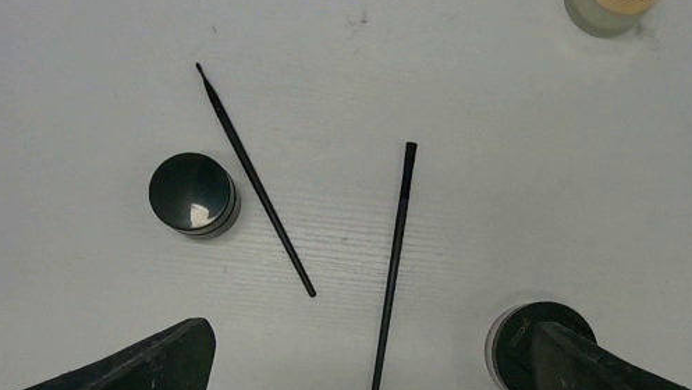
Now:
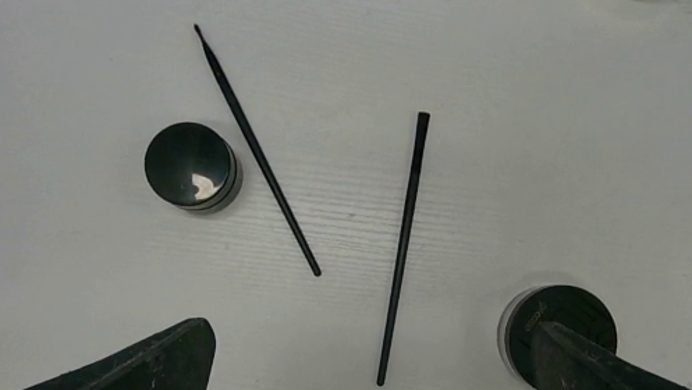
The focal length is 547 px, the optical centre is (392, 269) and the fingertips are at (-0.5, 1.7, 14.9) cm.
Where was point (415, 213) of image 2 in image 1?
[404, 236]
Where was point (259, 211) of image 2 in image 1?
[257, 235]
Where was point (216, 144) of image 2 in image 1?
[217, 173]
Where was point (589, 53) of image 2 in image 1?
[564, 87]
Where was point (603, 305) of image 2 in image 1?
[584, 320]
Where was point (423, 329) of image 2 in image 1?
[414, 346]
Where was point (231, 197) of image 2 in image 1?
[230, 222]
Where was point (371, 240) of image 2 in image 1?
[363, 262]
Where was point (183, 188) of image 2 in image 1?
[184, 214]
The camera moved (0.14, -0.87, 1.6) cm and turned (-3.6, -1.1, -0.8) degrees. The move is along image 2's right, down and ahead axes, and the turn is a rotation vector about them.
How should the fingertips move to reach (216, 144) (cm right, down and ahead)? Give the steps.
Match in image 1: (217, 173)
Lens distortion: small
Corrected for the turn = (217, 173) rotated by (3.6, 1.1, 0.8) degrees = (228, 135)
Parallax in x = 228 - 216 = 12 px
Pixels from centre = 228 - 392 = -164 px
Depth = (focal length * move right - pixels from centre * move ahead) / parallax = (547 * 0.14 - (-164) * 1.6) / 12 = (76.58 - (-262.4)) / 12 = 338.98 / 12 = 28.2 cm
Right of the camera = (x - centre x) * depth / focal length = (216 - 392) * 28.2 / 547 = -9.1 cm
Down from the camera = (y - centre y) * depth / focal length = (144 - 269) * 28.2 / 547 = -6.4 cm
Offset = (right, down, depth) - fingertips = (-9.1, -6.4, 28.2) - (-0.5, 1.7, 14.9) = (-8.6, -8.1, 13.3) cm
Would closing now pinch that exact spot? no
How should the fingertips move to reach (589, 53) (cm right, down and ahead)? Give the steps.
Match in image 1: (564, 87)
Lens distortion: small
Corrected for the turn = (564, 87) rotated by (3.6, 1.1, 0.8) degrees = (583, 49)
Parallax in x = 583 - 589 = -6 px, too small to triangulate
Estimated depth: about 33.4 cm
Right of the camera: about 12.2 cm
Down from the camera: about -13.3 cm
Offset = (right, down, depth) - fingertips = (12.2, -13.3, 33.4) - (-0.5, 1.7, 14.9) = (12.7, -15.0, 18.5) cm
Would closing now pinch that exact spot? no
